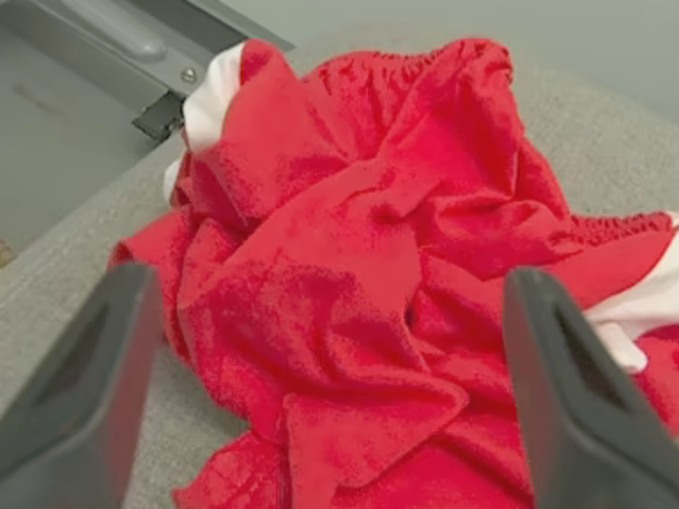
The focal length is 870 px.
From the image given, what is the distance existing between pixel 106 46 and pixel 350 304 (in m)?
0.655

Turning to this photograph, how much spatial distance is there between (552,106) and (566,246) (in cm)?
14.8

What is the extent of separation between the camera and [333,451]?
8.57 inches

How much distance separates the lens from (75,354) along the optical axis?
8.8 centimetres

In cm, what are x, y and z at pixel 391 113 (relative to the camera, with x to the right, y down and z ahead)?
(2.0, -5.3, 32.9)

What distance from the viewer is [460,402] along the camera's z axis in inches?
9.37

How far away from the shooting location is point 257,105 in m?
0.251

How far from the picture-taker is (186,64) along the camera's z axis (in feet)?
2.610

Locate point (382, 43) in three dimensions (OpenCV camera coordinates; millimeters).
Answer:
(22, -106, 433)

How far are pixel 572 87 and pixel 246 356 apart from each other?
27.0 centimetres

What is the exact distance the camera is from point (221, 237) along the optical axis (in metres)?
0.242

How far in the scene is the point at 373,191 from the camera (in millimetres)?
269

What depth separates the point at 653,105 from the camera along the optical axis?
2.380 ft

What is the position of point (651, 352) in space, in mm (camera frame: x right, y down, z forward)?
(101, 32, 283)

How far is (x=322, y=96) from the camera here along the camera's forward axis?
31.8 centimetres

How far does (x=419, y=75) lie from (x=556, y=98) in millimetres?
118
